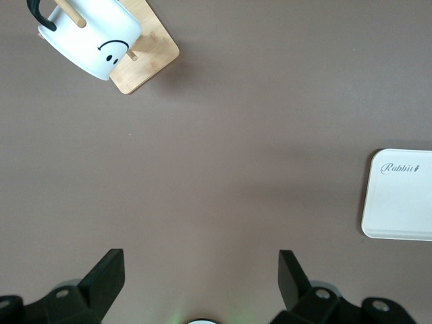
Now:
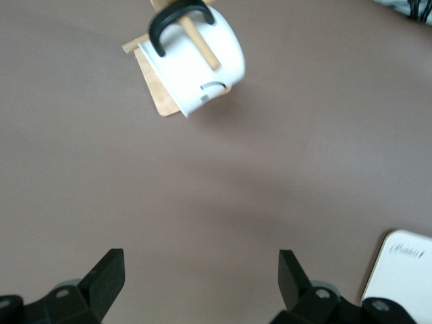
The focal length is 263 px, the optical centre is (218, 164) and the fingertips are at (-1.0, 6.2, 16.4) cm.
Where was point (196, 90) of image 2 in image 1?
[95, 52]
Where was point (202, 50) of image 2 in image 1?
[66, 11]
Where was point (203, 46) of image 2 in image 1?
[66, 7]
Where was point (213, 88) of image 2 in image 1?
[113, 47]
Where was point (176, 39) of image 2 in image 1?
[60, 12]
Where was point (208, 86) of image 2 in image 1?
[105, 45]
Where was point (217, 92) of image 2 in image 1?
[122, 51]
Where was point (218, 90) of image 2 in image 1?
[120, 49]
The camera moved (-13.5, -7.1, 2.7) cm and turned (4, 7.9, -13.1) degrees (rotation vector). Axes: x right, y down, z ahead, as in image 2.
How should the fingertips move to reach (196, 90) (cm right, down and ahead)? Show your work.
In image 1: (95, 52)
Lens distortion: small
With the camera's turn undone = (95, 52) rotated by (-4, -7.9, 13.1) degrees = (81, 36)
Parallax in x = 81 - 196 = -115 px
Pixels from centre = 81 - 218 = -137 px
Depth = (focal length * move right - pixels from centre * move ahead) / parallax = (263 * (-13.5) - (-137) * 2.7) / (-115) = (-3550.5 - (-369.9)) / (-115) = -3180.6 / (-115) = 27.7 cm
Right of the camera = (x - centre x) * depth / focal length = (196 - 218) * 27.7 / 263 = -2.3 cm
Down from the camera = (y - centre y) * depth / focal length = (90 - 164) * 27.7 / 263 = -7.8 cm
From the fingertips = (right, down, depth) - fingertips = (-2.3, -7.8, 27.7) - (-1.0, 6.2, 16.4) = (-1.3, -14.0, 11.3) cm
Is that point where the fingertips would close? no
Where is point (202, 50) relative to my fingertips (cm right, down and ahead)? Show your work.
In image 1: (66, 11)
Lens distortion: small
With the camera's turn undone = (66, 11) rotated by (-4, -7.9, 13.1) degrees = (62, -12)
Parallax in x = 62 - 202 = -140 px
Pixels from centre = 62 - 218 = -156 px
Depth = (focal length * move right - pixels from centre * move ahead) / parallax = (263 * (-13.5) - (-156) * 2.7) / (-140) = (-3550.5 - (-421.2)) / (-140) = -3129.3 / (-140) = 22.4 cm
Right of the camera = (x - centre x) * depth / focal length = (202 - 218) * 22.4 / 263 = -1.4 cm
Down from the camera = (y - centre y) * depth / focal length = (50 - 164) * 22.4 / 263 = -9.7 cm
From the fingertips = (right, down, depth) - fingertips = (-1.4, -9.7, 22.4) - (-1.0, 6.2, 16.4) = (-0.4, -15.9, 6.0) cm
Is that point where the fingertips would close? no
